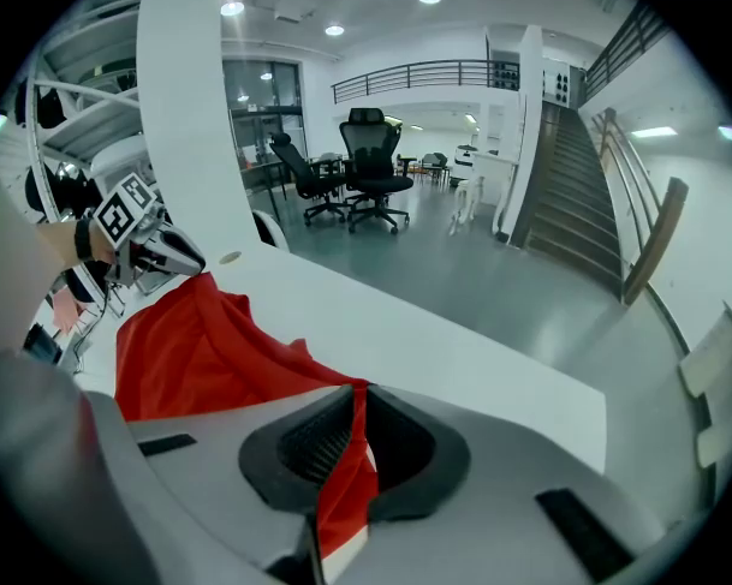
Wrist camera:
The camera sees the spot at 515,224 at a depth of 1342 millimetres.
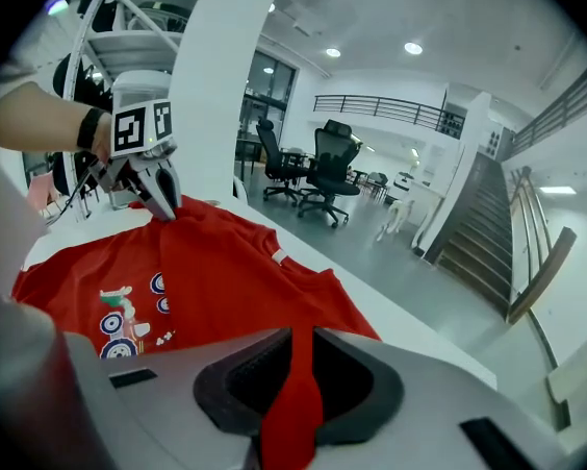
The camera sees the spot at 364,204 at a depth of 3076 millimetres.
